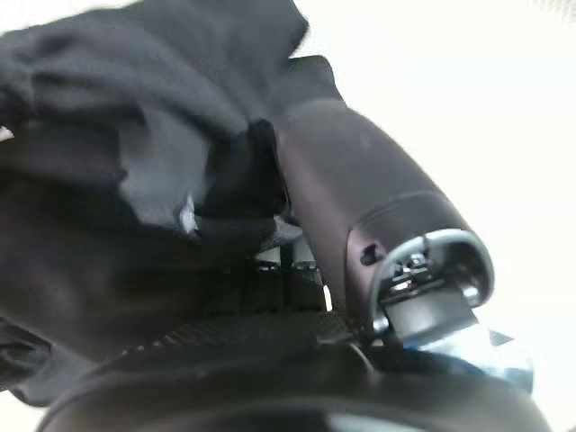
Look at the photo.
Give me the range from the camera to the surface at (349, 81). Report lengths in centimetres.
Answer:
20.8 cm
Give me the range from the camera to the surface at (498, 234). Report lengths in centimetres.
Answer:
22.3 cm
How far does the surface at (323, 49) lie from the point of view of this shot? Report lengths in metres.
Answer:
0.207 m
